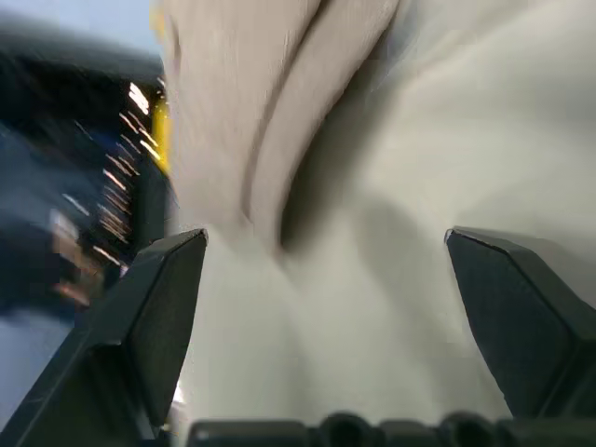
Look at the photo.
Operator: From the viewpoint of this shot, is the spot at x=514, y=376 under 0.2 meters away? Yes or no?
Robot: Yes
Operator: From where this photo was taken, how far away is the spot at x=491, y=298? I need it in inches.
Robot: 3.1 inches
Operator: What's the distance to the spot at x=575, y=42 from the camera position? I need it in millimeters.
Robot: 76 millimeters
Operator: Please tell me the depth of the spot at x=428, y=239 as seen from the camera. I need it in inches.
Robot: 4.2 inches
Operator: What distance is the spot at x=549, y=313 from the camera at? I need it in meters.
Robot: 0.063 meters
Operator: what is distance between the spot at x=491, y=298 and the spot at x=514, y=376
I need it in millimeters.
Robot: 16 millimeters
